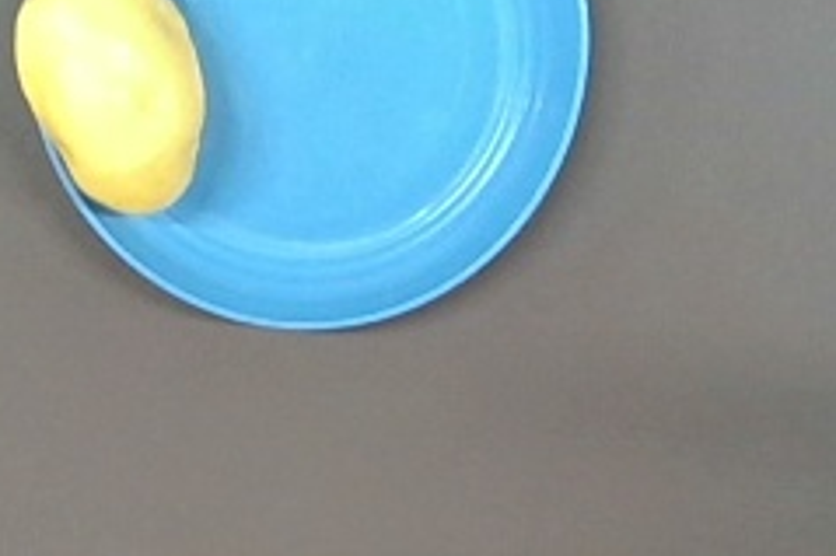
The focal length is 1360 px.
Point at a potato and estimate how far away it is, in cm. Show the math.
Position in the image: (113, 82)
Edge pixels: (39, 121), (195, 42)
Apparent span = sqrt((195 - 39)^2 + (121 - 42)^2) = 175 px
True span: about 5.9 cm
Distance = focal length * true span / apparent span = 1360 * 5.9 / 175 = 45.9 cm
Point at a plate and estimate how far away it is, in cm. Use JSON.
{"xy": [369, 68], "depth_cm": 50.1}
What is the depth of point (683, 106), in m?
0.505
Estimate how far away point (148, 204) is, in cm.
47.6
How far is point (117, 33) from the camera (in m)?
0.441
